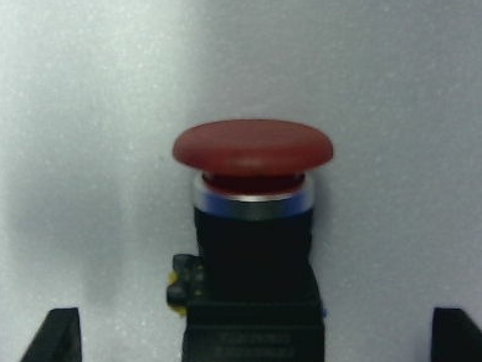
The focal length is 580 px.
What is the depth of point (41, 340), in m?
0.128
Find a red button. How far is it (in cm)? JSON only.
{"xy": [242, 154], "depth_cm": 12.8}
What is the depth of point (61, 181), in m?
0.164
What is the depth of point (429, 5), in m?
0.156
